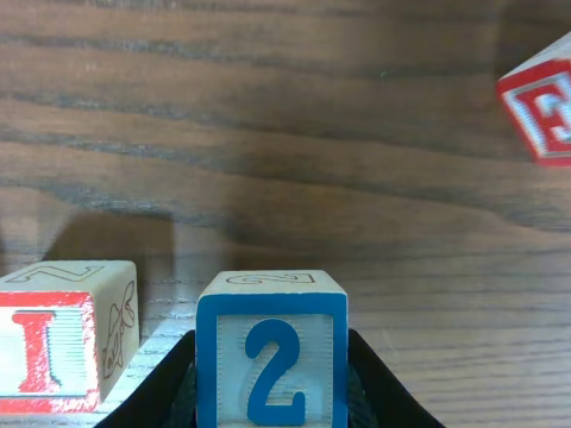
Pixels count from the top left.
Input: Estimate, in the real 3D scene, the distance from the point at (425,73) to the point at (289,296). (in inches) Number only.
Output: 3.2
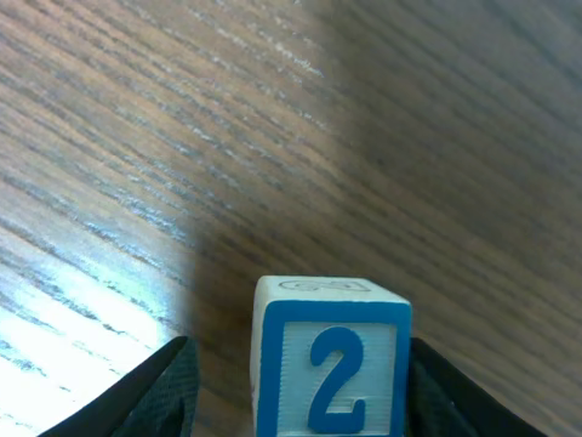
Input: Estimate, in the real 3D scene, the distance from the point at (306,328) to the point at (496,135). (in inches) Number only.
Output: 3.3
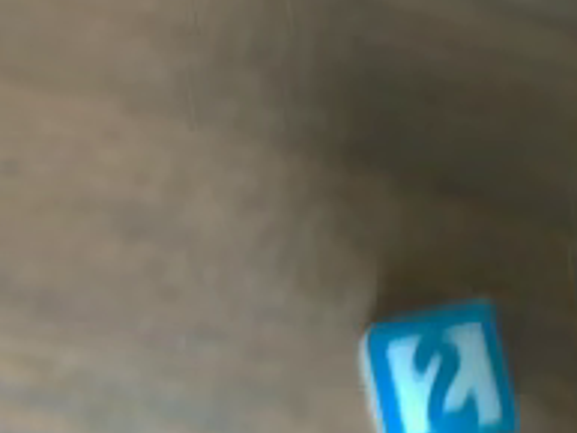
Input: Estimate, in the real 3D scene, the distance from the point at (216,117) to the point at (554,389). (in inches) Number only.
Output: 4.5
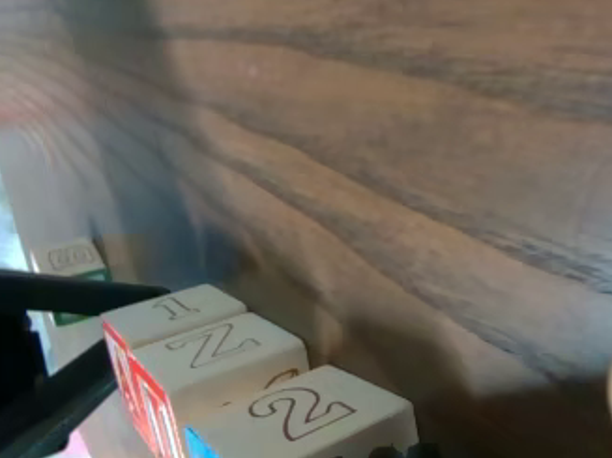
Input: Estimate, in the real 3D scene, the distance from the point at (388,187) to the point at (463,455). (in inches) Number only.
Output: 1.7
